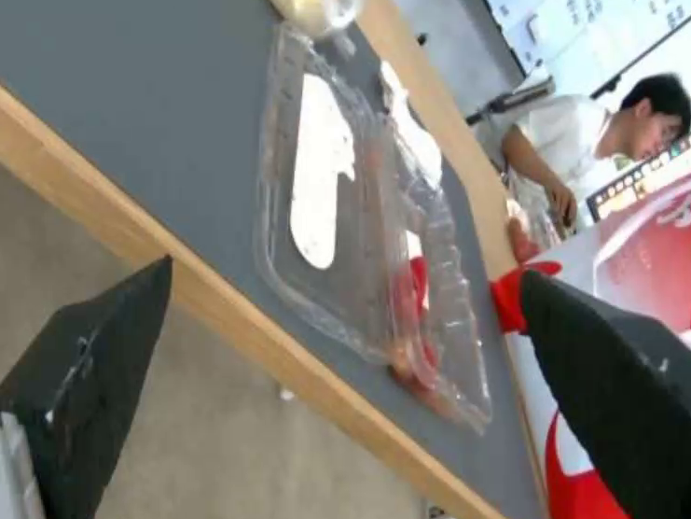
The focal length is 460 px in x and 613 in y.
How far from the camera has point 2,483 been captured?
59 mm

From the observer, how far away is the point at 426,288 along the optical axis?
37.4 centimetres

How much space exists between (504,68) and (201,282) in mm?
3755

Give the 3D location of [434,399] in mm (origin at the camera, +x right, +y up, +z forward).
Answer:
(59, -71, 310)

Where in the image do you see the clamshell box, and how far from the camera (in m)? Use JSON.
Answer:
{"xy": [347, 228], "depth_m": 0.325}

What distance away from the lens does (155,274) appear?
11.4cm

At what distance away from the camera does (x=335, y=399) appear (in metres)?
0.26

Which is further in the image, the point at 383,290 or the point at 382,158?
the point at 382,158

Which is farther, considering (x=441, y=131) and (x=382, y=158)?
(x=441, y=131)

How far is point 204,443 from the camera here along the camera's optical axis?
993 mm

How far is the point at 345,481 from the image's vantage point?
1.37 m

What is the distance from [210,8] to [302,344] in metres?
0.18

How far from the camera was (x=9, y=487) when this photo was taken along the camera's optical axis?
59mm

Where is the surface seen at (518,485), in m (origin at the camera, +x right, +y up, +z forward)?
(0.153, -0.151, 0.410)

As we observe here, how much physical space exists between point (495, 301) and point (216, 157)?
0.42 metres

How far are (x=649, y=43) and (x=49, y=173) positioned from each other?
11.841 ft

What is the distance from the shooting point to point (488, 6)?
3188 mm

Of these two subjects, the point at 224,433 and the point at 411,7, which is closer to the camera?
the point at 224,433
